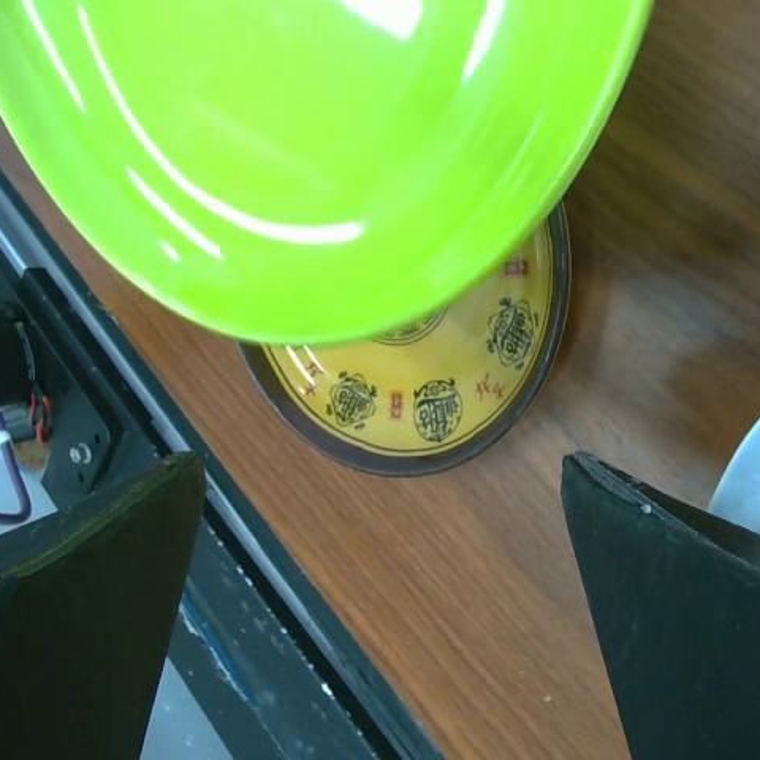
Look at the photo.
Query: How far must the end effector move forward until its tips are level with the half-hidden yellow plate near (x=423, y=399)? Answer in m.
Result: 0.065
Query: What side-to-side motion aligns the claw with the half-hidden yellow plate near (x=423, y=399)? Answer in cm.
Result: right by 1.6
